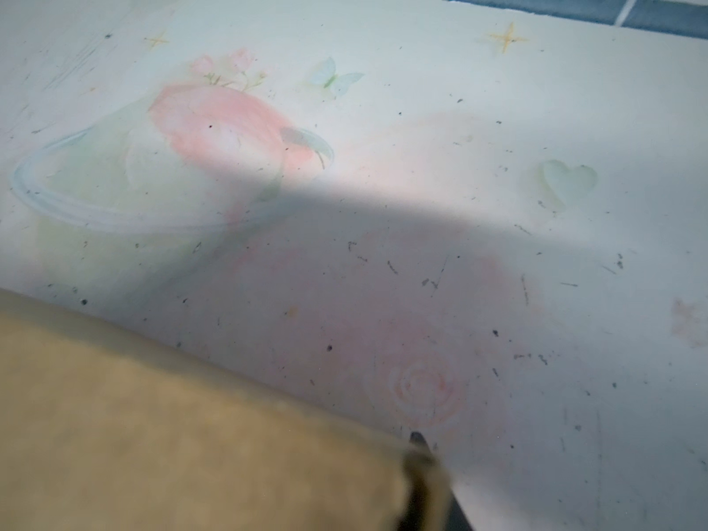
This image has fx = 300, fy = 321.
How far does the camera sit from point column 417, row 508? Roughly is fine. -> Around 7cm.
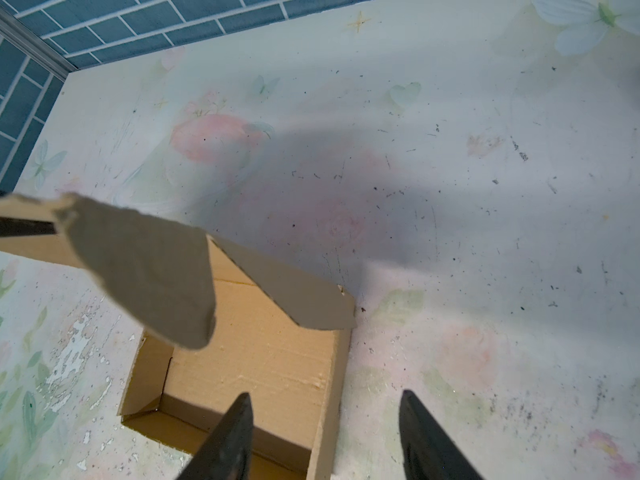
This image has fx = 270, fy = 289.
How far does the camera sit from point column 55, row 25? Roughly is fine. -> Around 56cm.
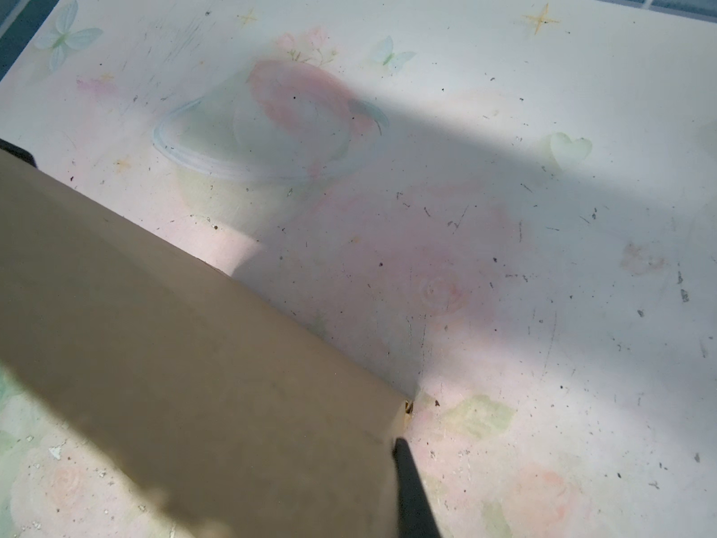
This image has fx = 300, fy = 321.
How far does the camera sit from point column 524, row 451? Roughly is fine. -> Around 20cm.
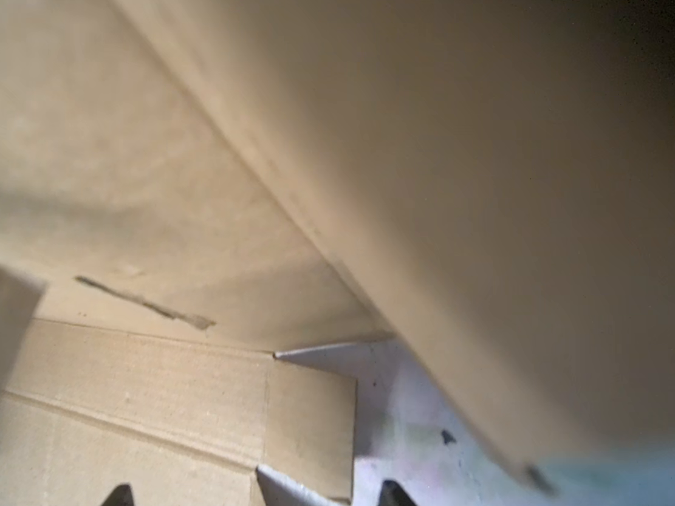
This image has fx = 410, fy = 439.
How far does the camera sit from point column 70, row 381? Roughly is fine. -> Around 18cm.
